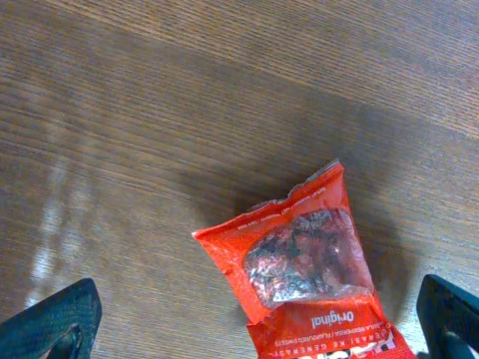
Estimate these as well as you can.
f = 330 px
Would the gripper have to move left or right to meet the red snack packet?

right

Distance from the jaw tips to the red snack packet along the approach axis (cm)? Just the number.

10.1

